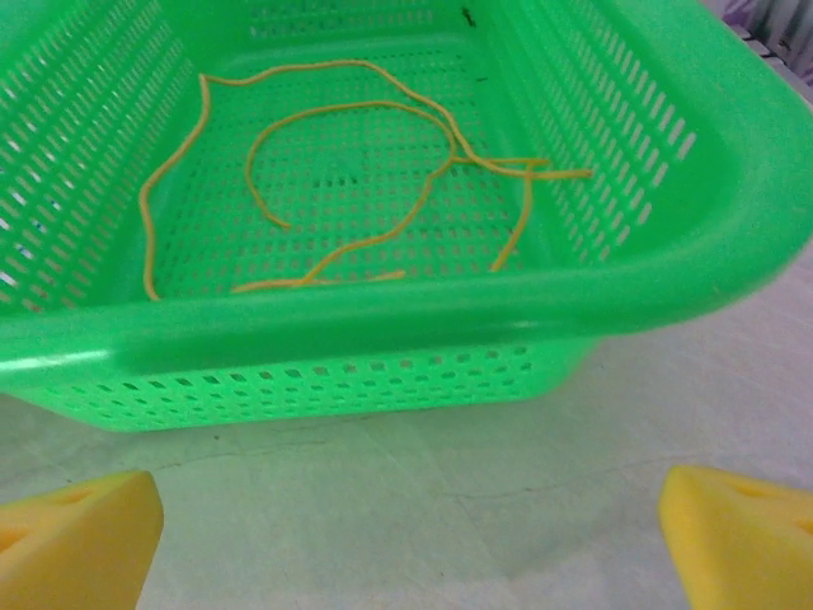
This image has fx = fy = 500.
- fingertips to the green basket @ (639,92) under 200 mm? True or false?
- true
